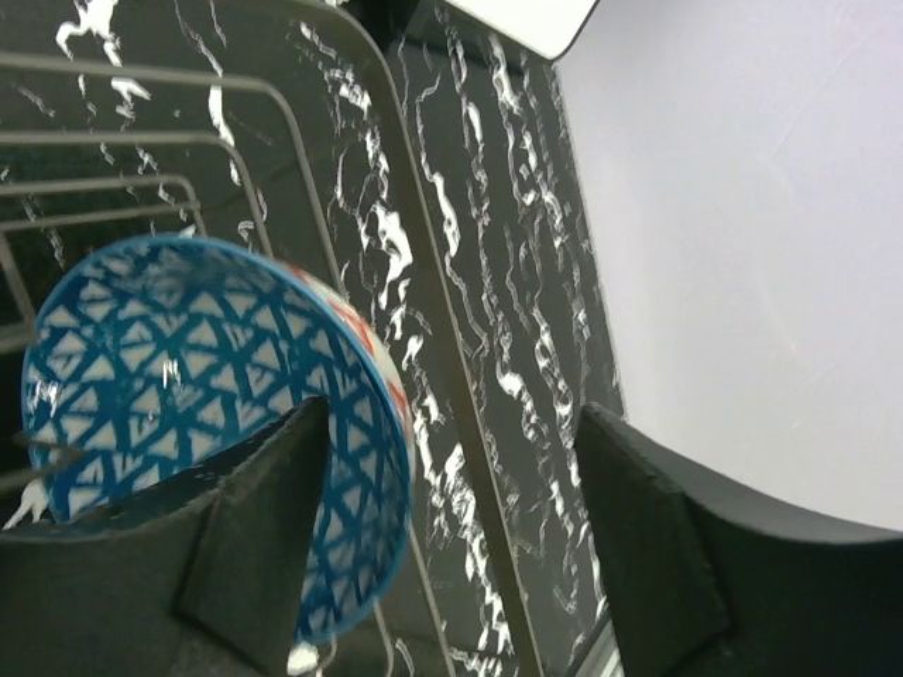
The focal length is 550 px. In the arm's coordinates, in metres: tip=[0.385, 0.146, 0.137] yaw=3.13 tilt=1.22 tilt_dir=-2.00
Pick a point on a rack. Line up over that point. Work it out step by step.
Rack: pixel (330, 21)
Where the gripper would land: (229, 425)
Offset right in the image ≈ -0.034 m, ignoring height (the point only appears right of the landing spot because of the viewpoint)
Offset up in the image ≈ 0.107 m
Image right, in the arm's axes = (cos(yaw), sin(yaw)) = (cos(3.13), sin(3.13)) = (-1.000, 0.012)
Image up, in the arm's axes = (-sin(yaw), cos(yaw)) = (-0.012, -1.000)
Move = offset right · image right + offset up · image up = -0.034 · (-1.000, 0.012) + 0.107 · (-0.012, -1.000) = (0.033, -0.107) m
Goal = tip + move = (0.385, 0.146) + (0.033, -0.107) = (0.418, 0.039) m
Length of the move = √(0.033² + (-0.107)²) = 0.112 m
Lined up before the move (within 0.02 m)? 0.112 ≥ 0.02, so no
